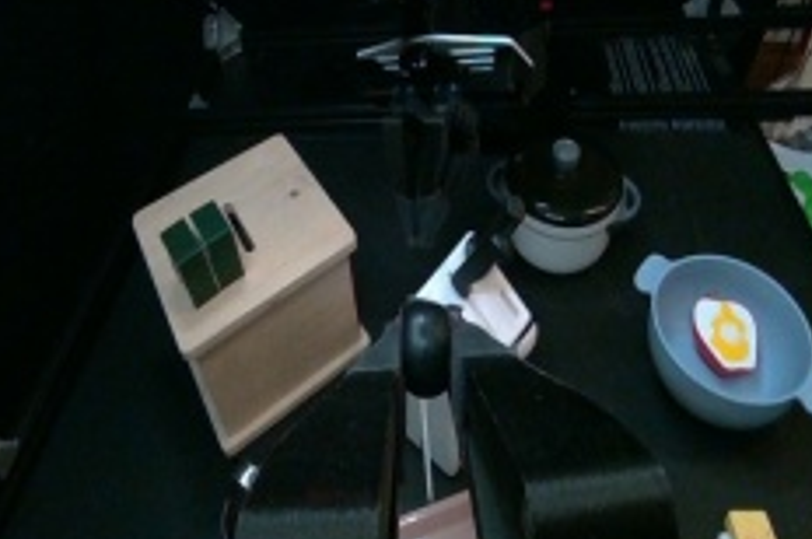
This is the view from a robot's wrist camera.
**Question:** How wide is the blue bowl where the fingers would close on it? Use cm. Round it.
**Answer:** roughly 12 centimetres

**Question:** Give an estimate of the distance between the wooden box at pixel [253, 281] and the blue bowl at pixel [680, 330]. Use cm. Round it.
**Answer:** roughly 36 centimetres

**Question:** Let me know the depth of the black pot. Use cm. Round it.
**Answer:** roughly 50 centimetres

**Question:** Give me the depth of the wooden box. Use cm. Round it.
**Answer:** roughly 42 centimetres

